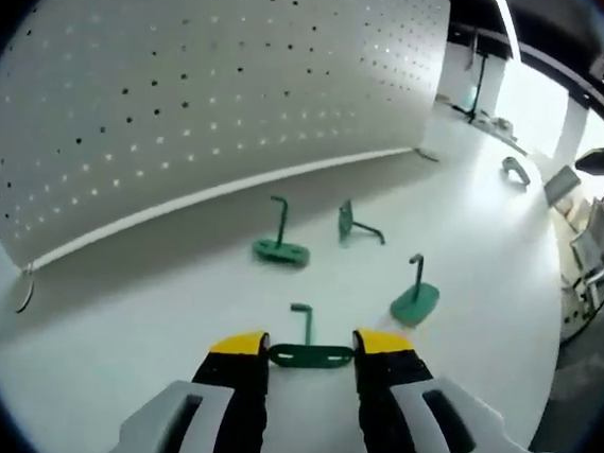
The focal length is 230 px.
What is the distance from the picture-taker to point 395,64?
24.6 centimetres

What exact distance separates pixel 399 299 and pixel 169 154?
22.5 cm

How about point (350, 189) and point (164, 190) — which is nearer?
point (164, 190)

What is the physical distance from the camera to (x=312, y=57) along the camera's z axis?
0.615 ft

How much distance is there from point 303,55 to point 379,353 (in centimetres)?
24.9

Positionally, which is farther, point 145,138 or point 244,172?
point 244,172

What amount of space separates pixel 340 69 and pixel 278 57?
81 millimetres

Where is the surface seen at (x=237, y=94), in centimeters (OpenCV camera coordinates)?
(-6.0, -12.0, 17.5)

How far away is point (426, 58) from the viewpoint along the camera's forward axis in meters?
0.27

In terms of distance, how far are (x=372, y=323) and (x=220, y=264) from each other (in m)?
0.12

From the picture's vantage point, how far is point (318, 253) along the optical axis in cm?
17.8

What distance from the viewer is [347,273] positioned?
16.4cm

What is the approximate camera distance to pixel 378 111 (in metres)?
0.29

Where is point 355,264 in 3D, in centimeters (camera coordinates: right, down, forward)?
(4.1, 3.0, 17.1)

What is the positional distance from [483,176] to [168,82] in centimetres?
57.3

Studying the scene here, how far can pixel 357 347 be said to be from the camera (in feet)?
0.28

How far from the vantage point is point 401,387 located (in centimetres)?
5.2

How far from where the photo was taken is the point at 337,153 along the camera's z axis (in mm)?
298

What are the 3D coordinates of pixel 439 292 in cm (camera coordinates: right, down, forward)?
(11.1, 5.3, 15.2)

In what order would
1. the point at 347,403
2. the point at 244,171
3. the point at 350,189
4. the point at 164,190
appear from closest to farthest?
the point at 347,403 < the point at 164,190 < the point at 244,171 < the point at 350,189

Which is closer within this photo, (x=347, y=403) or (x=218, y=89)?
(x=347, y=403)

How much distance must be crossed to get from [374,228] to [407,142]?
0.935 feet

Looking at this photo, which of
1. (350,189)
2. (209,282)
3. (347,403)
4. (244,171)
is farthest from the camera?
(350,189)
